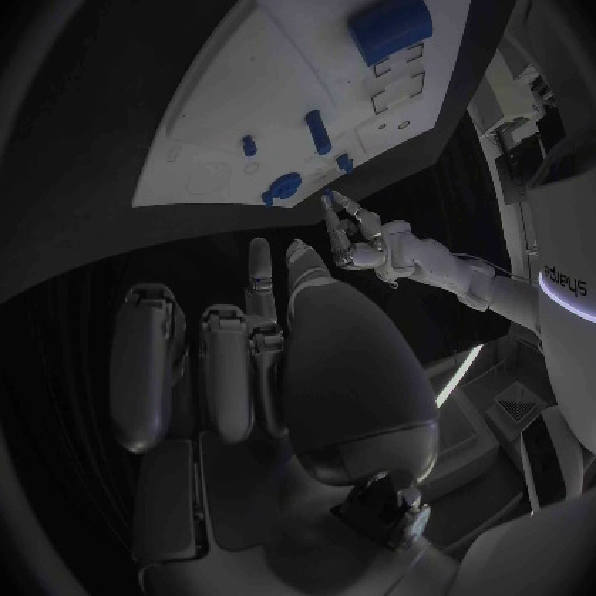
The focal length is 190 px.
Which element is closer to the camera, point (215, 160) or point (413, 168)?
point (215, 160)

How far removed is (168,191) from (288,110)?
6.29 inches

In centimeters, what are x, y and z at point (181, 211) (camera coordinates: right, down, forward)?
(-18.2, -10.8, 25.4)

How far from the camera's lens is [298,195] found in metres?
0.426

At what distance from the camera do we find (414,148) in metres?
0.382

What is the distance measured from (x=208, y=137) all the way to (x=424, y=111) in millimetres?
333

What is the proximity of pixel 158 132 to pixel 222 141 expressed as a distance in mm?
61

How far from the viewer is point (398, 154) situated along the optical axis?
39.1 centimetres

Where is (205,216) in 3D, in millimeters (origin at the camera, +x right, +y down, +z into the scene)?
(-169, -119, 315)

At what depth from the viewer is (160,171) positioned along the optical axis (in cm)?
15.3

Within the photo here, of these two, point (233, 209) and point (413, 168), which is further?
point (413, 168)

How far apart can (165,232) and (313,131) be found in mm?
276

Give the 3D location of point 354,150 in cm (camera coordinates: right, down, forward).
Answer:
(10.2, -21.2, 29.5)

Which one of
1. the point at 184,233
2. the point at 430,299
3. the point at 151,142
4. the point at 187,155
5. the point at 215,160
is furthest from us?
the point at 430,299

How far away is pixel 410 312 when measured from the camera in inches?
49.30

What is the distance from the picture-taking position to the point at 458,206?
101.4cm

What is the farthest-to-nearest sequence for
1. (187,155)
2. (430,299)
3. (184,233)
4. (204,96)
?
(430,299)
(184,233)
(187,155)
(204,96)

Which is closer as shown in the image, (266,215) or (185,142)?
(185,142)

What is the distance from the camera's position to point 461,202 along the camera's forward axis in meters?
1.001

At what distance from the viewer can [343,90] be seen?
0.158 meters

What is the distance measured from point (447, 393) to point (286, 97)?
2094mm

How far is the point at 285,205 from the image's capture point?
454 mm

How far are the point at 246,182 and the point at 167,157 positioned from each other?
142 millimetres
